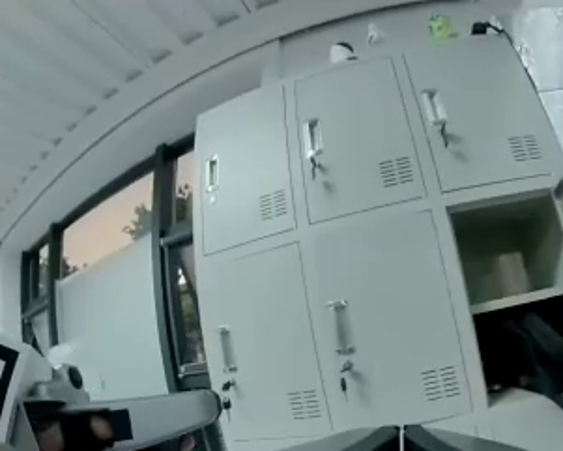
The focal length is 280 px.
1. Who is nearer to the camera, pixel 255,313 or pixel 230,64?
pixel 255,313
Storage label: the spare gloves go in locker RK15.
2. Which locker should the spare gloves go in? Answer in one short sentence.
The spare gloves should go in locker RK15.
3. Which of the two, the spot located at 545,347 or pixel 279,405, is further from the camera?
pixel 279,405
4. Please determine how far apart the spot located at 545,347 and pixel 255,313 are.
24.0 inches
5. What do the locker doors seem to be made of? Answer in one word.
Metal
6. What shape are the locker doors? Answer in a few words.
Rectangular, taller than wide
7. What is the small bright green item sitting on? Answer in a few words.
On top of the lockers
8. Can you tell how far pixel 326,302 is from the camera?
21.8 inches
